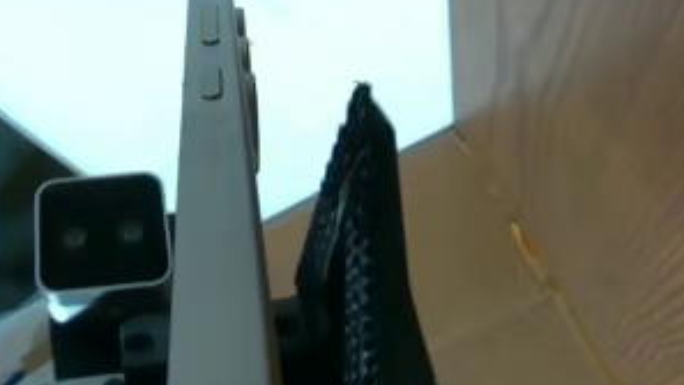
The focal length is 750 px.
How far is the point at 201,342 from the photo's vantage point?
8.2 centimetres

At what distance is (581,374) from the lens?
31.69 inches

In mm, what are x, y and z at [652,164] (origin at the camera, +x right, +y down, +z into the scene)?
(169, -15, 451)

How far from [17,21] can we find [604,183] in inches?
15.86

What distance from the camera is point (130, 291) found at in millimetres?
218

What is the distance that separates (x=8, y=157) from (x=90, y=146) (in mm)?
92

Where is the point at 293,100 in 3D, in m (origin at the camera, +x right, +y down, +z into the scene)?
(-0.046, -0.083, 0.680)

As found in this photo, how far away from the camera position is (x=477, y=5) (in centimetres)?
59.3

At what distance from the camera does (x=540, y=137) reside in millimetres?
611

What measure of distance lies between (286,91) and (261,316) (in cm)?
58.3

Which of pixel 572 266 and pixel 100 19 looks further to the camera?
pixel 572 266

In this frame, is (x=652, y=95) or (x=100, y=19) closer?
(x=652, y=95)

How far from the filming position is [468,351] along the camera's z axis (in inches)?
32.28

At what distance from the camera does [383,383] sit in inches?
5.87

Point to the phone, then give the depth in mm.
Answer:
[222,250], 95 mm

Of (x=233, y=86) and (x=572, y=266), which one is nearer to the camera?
(x=233, y=86)

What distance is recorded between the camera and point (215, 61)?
13.6 centimetres

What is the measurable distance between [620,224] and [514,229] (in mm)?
308
